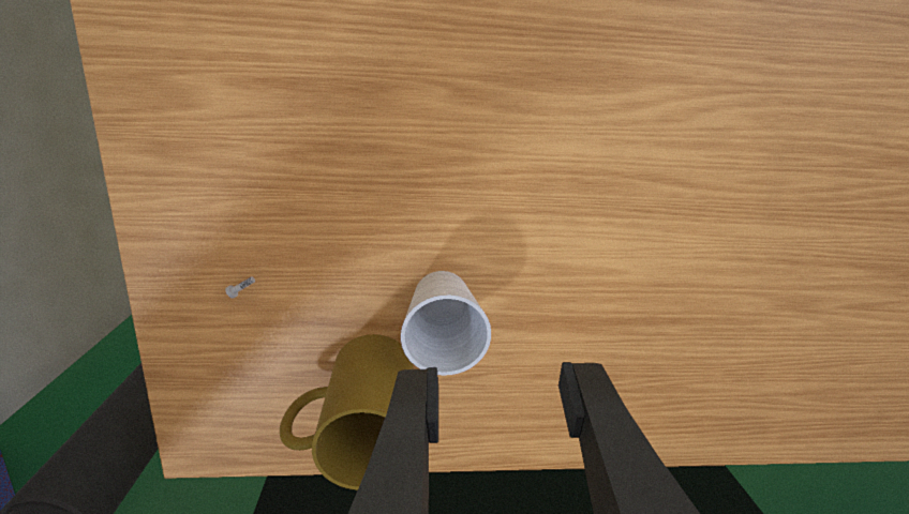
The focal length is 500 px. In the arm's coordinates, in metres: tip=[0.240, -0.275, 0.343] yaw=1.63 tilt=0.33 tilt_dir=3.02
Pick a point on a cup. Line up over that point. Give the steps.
Cup: at (445, 326)
Going straight down, the gripper lands at: (439, 164)
Gap right in the image ≈ -0.003 m
Gap up in the image ≈ -0.144 m
Image right, in the arm's axes = (cos(yaw), sin(yaw)) = (cos(1.63), sin(1.63)) = (-0.059, 0.998)
Image up, in the arm's axes = (-sin(yaw), cos(yaw)) = (-0.998, -0.059)
Move = gap right * image right + gap up * image up = -0.003 * (-0.059, 0.998) + (-0.144) * (-0.998, -0.059) = (0.144, 0.006) m
Target = tip + move = (0.240, -0.275) + (0.144, 0.006) = (0.384, -0.269) m
Distance to move = sqrt(0.144^2 + 0.006^2) = 0.144 m
Already lined up (within 0.02 m)? 0.144 >= 0.02, so no
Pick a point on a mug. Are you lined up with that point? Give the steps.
Mug: at (346, 394)
Going straight down, the gripper lands at: (439, 164)
Gap right in the image ≈ -0.084 m
Gap up in the image ≈ -0.158 m
Image right, in the arm's axes = (cos(yaw), sin(yaw)) = (cos(1.63), sin(1.63)) = (-0.059, 0.998)
Image up, in the arm's axes = (-sin(yaw), cos(yaw)) = (-0.998, -0.059)
Move = gap right * image right + gap up * image up = -0.084 * (-0.059, 0.998) + (-0.158) * (-0.998, -0.059) = (0.163, -0.075) m
Target = tip + move = (0.240, -0.275) + (0.163, -0.075) = (0.403, -0.350) m
Distance to move = sqrt(0.163^2 + (-0.075)^2) = 0.179 m
Lined up (within 0.02 m)? 0.179 >= 0.02, so no
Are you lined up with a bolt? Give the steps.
Bolt: at (242, 285)
Going straight down, the gripper lands at: (439, 164)
Gap right in the image ≈ -0.177 m
Gap up in the image ≈ -0.096 m
Image right, in the arm's axes = (cos(yaw), sin(yaw)) = (cos(1.63), sin(1.63)) = (-0.059, 0.998)
Image up, in the arm's axes = (-sin(yaw), cos(yaw)) = (-0.998, -0.059)
Move = gap right * image right + gap up * image up = -0.177 * (-0.059, 0.998) + (-0.096) * (-0.998, -0.059) = (0.106, -0.171) m
Target = tip + move = (0.240, -0.275) + (0.106, -0.171) = (0.346, -0.446) m
Distance to move = sqrt(0.106^2 + (-0.171)^2) = 0.201 m
Lined up (within 0.02 m)? 0.201 >= 0.02, so no
